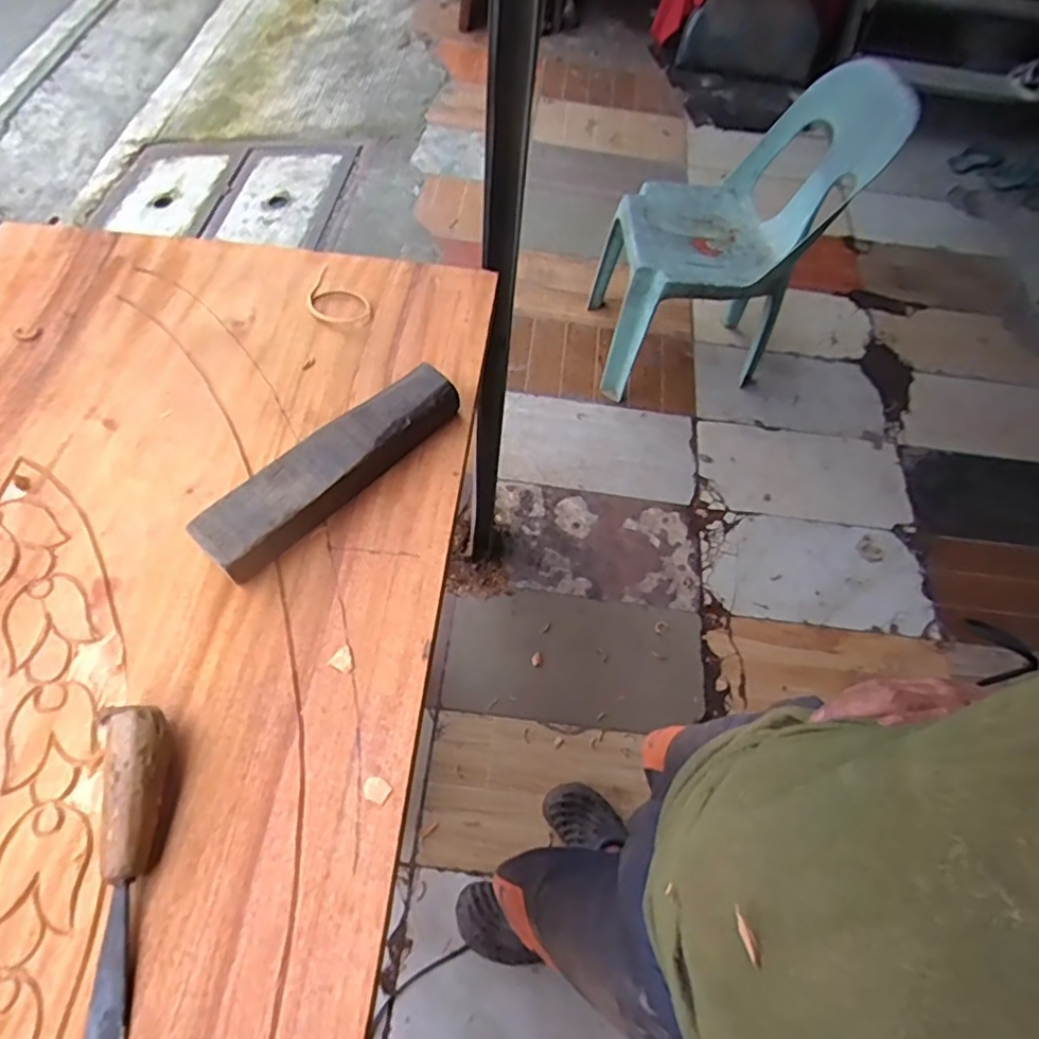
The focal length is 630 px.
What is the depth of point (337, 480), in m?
0.551
